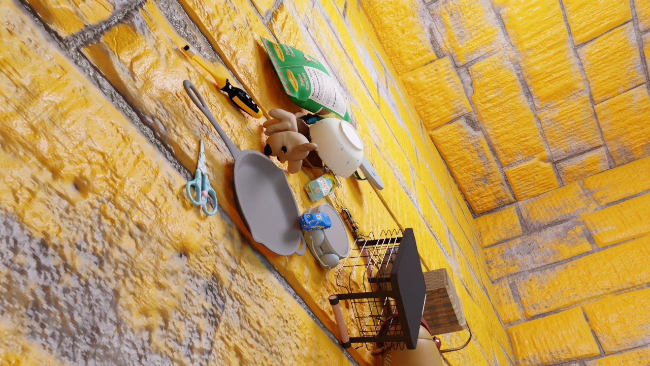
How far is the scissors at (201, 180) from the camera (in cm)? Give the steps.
Edges: (199, 141), (216, 212)
Real size parallel to the image plane ≈ 10.7 cm
Size in the image = √((216 - 199)² + (212 - 141)²) = 73 px
Focal length ≈ 470 px
Depth = focal length · real size / size in the image = 470 · 10.7 / 73 = 68.9 cm
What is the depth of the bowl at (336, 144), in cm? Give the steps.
Edges: (321, 119), (351, 175)
Real size parallel to the image plane ≈ 15.0 cm
Size in the image = √((351 - 321)² + (175 - 119)²) = 64 px
Depth = focal length · real size / size in the image = 470 · 15.0 / 64 = 110.2 cm
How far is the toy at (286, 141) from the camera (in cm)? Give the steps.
Edges: (268, 111), (316, 149)
Real size parallel to the image plane ≈ 11.8 cm
Size in the image = √((316 - 268)² + (149 - 111)²) = 61 px
Depth = focal length · real size / size in the image = 470 · 11.8 / 61 = 90.9 cm
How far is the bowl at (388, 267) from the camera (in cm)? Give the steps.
Edges: (394, 245), (386, 290)
Real size parallel to the image plane ≈ 11.3 cm
Size in the image = √((394 - 386)² + (290 - 245)²) = 46 px
Depth = focal length · real size / size in the image = 470 · 11.3 / 46 = 115.5 cm
